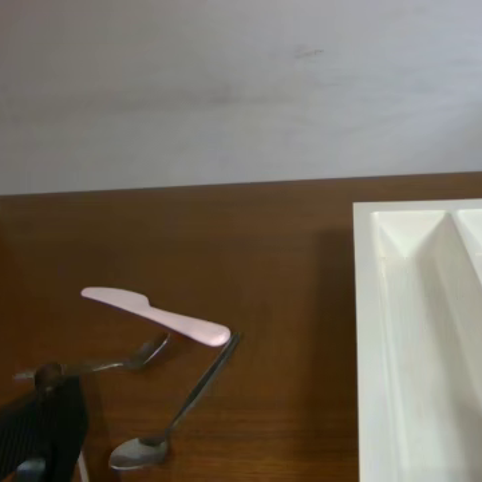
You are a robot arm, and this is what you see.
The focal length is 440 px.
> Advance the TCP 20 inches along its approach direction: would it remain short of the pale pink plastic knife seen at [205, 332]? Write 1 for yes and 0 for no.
0
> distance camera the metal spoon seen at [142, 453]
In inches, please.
10.5 inches.
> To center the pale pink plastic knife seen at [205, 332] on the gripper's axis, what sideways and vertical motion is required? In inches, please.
2.9 inches left and 6.1 inches down.
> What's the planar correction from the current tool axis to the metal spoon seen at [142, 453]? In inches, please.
3.7 inches left and 6.4 inches down.
